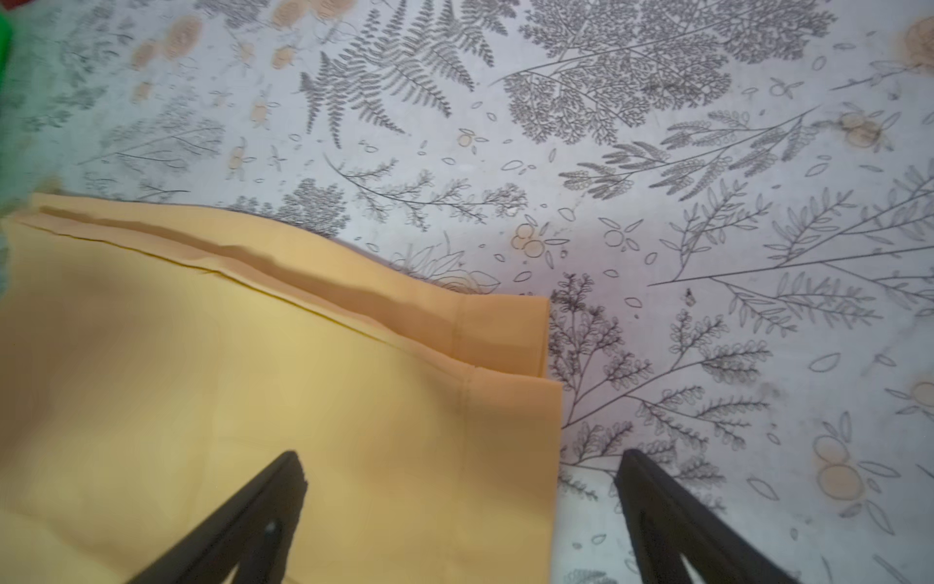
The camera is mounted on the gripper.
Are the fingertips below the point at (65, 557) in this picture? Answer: No.
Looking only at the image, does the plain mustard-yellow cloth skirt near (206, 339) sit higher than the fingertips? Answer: Yes.
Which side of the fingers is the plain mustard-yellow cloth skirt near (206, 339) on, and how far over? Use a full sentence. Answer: The side-to-side move that centers the gripper on the plain mustard-yellow cloth skirt near (206, 339) is 14.4cm left.
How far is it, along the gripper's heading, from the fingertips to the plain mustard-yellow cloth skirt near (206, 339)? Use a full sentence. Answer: The gripper's remaining advance to be level with the plain mustard-yellow cloth skirt near (206, 339) is 8.7cm.
